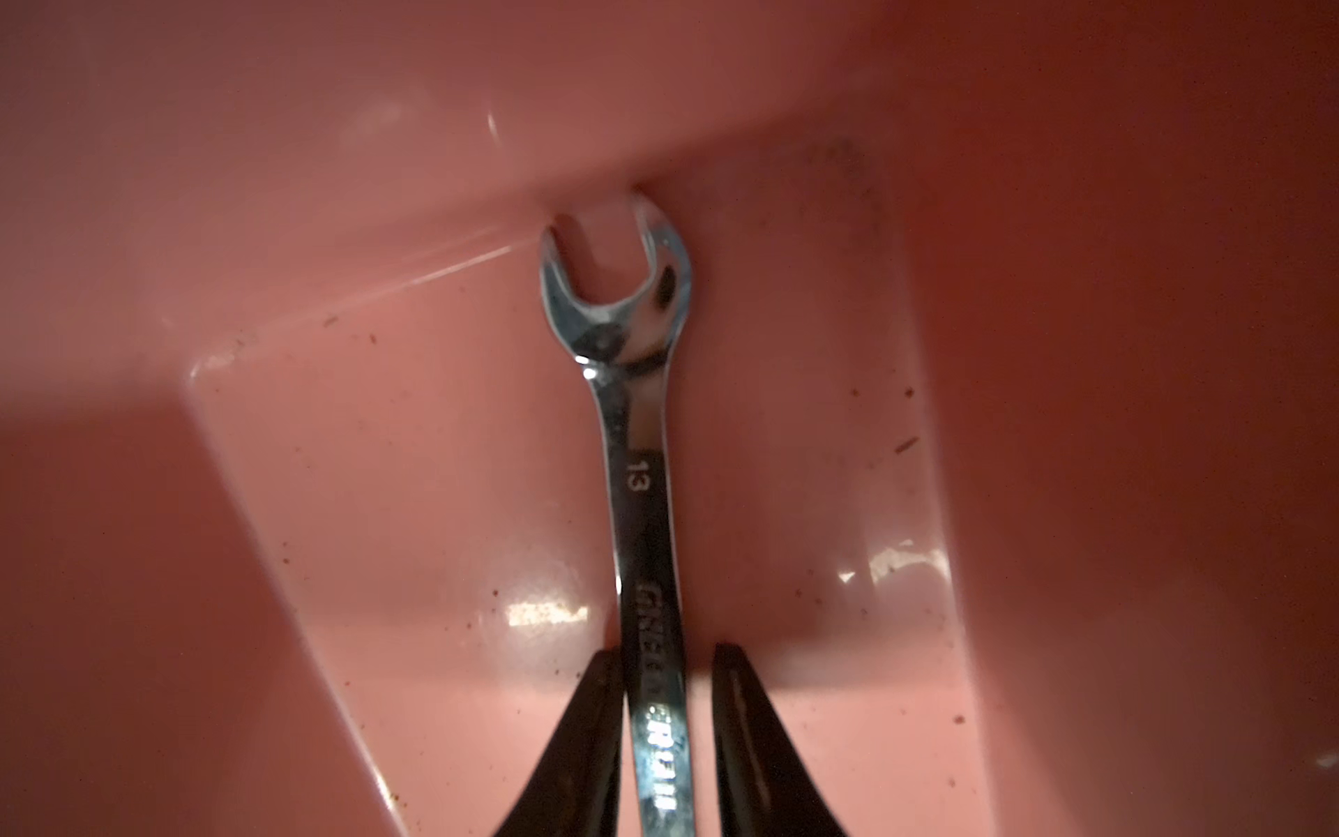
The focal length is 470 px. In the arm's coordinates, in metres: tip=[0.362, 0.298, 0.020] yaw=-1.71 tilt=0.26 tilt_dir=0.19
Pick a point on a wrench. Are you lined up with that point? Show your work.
Wrench: pixel (621, 338)
Where the gripper would land: (664, 679)
Gap right in the picture: about -0.008 m
Gap up in the picture: about 0.064 m
Picture right, in the arm's axes = (cos(yaw), sin(yaw)) = (cos(-1.71), sin(-1.71)) = (-0.139, -0.990)
Picture up, in the arm's axes = (-sin(yaw), cos(yaw)) = (0.990, -0.139)
Move = gap right * picture right + gap up * picture up = -0.008 * (-0.139, -0.990) + 0.064 * (0.990, -0.139) = (0.064, -0.001) m
Goal = tip + move = (0.362, 0.298) + (0.064, -0.001) = (0.426, 0.297) m
Length of the move = sqrt(0.064^2 + (-0.001)^2) = 0.064 m
Lined up (within 0.02 m)? 0.064 >= 0.02, so no
